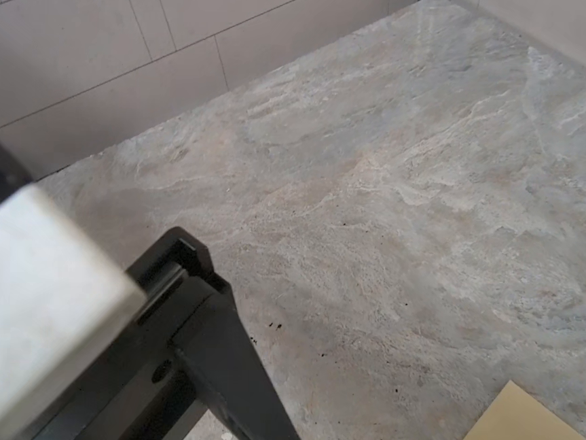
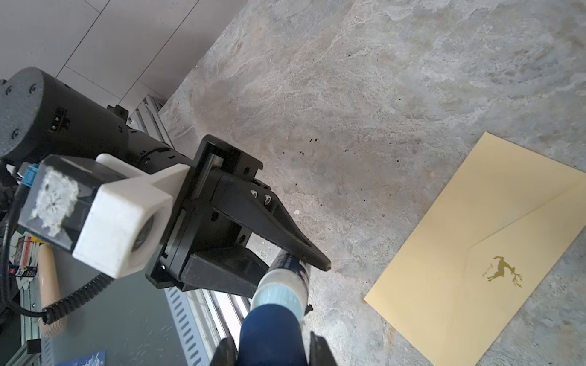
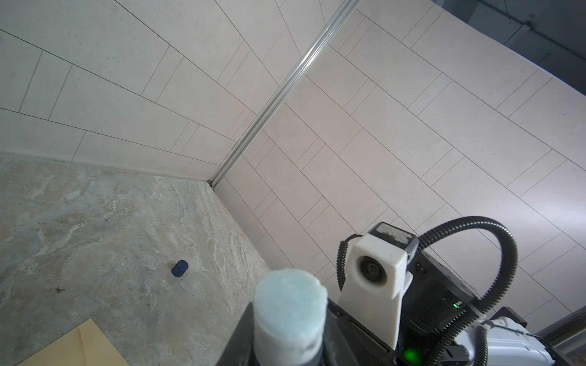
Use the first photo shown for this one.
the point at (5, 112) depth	612 millimeters
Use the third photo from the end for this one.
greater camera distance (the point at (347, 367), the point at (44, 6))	the point at (44, 6)
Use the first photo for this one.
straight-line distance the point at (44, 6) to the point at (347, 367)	529 millimeters
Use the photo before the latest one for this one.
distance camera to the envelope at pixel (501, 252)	294 millimeters
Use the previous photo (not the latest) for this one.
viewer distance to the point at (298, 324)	105 millimeters
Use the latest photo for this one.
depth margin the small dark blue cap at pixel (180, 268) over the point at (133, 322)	110 millimeters
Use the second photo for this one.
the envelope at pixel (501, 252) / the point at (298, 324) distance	277 millimeters
